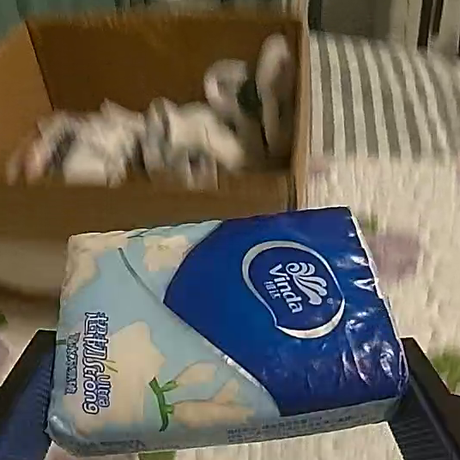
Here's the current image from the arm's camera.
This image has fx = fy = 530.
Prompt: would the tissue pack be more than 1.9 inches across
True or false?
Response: True

